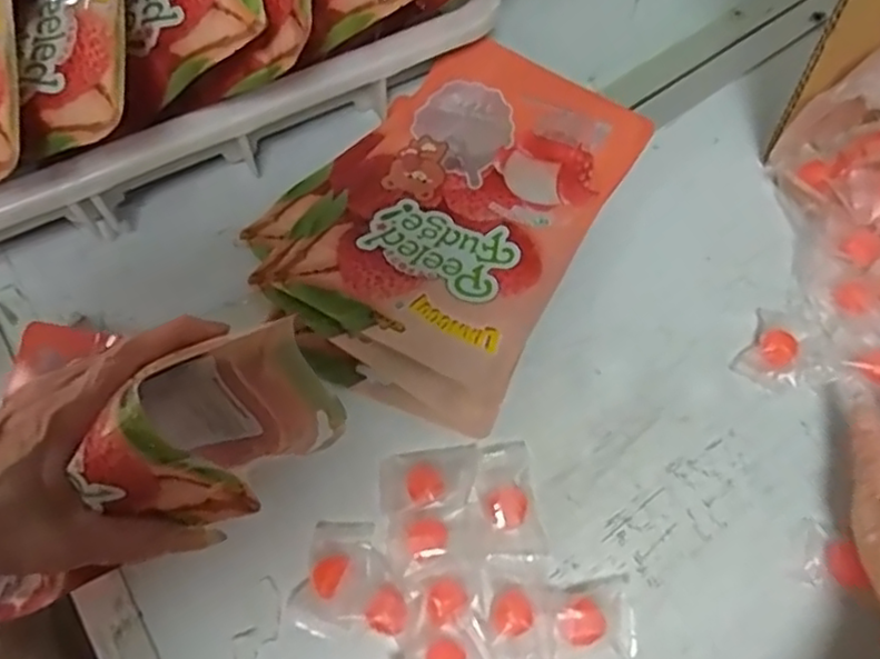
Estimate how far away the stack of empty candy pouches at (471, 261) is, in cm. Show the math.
Edges: (513, 51), (333, 382)
True size ≈ 24.8 cm
Apparent size = √((513 - 333)² + (382 - 51)²) = 377 px
Focal length ≈ 710 px
Distance from the camera = focal length × true size / apparent size = 710 × 24.8 / 377 = 46.7 cm
